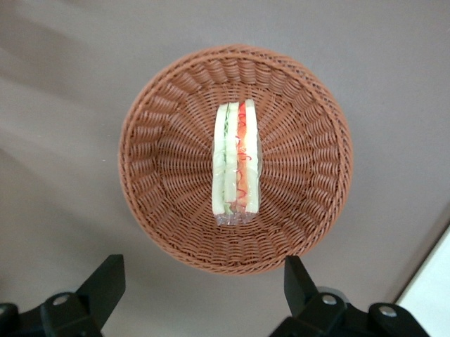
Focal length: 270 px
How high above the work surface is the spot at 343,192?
60 mm
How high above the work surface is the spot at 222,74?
29 mm
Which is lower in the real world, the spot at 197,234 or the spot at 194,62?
The spot at 197,234
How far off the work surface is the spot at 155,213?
39 mm
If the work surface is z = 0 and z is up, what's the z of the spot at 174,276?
0 mm
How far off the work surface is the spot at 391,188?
0 mm
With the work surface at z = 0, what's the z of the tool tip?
242 mm
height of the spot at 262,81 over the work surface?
25 mm
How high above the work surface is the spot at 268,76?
38 mm
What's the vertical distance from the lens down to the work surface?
390 mm
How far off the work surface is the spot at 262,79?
28 mm
